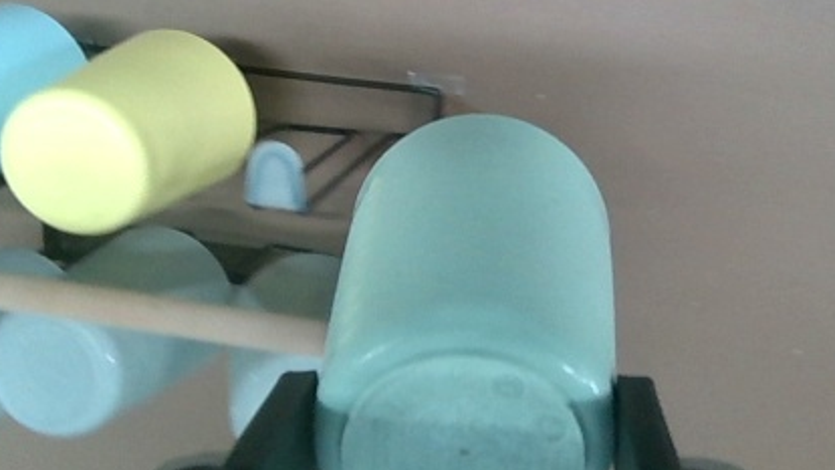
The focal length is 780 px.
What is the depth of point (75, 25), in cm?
43.9
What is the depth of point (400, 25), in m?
0.428
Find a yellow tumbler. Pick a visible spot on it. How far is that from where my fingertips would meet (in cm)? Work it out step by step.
Where the fingertips would meet: at (472, 414), depth ≈ 16.4 cm
Yellow tumbler: at (148, 126), depth ≈ 29.6 cm
Forward = object depth − fingertip depth = 29.6 − 16.4 = 13.2 cm
Right of the fingertips ≈ -13.2 cm
Down from the fingertips ≈ -6.1 cm
Straight-line distance = √(forward² + right² + down²) = √(13.2² + (-13.2)² + (-6.1)²) = 19.6 cm
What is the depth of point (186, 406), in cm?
48.9
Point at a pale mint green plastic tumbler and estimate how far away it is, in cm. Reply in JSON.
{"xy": [466, 374], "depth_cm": 13.1}
